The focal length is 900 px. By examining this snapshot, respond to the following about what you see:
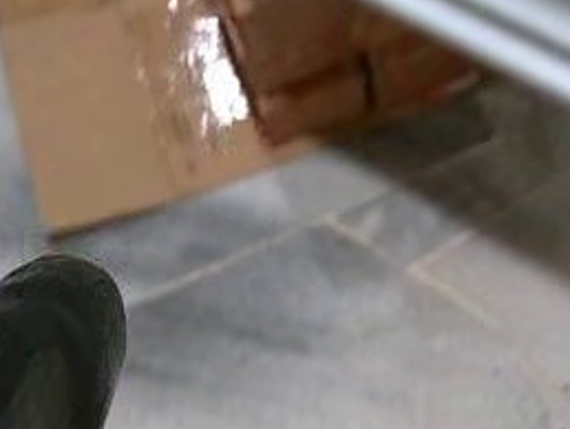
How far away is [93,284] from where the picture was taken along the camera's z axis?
0.097m

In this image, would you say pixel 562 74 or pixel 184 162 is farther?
pixel 184 162

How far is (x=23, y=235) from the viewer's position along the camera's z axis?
829 mm

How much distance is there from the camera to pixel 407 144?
2.640 ft

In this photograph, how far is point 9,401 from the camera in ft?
0.230

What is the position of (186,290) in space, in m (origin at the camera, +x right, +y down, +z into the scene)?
(-0.084, 0.067, 0.783)

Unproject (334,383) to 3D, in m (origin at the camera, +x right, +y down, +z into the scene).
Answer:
(0.041, 0.139, 0.727)

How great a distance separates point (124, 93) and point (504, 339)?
16.60 inches

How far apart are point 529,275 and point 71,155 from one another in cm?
42.9

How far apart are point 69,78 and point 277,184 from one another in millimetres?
236

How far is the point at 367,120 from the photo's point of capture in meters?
0.814

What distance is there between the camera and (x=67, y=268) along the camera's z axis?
0.316 ft

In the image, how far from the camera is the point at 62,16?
3.005 ft

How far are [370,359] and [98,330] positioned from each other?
2.144 ft

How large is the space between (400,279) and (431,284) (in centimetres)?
2.7

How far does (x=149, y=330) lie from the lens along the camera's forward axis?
77.3 centimetres

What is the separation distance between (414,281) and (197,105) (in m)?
0.266

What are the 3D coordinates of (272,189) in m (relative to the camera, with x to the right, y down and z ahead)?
(-0.010, -0.023, 0.809)

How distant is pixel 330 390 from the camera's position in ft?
2.383

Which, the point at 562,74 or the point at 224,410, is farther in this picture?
the point at 224,410
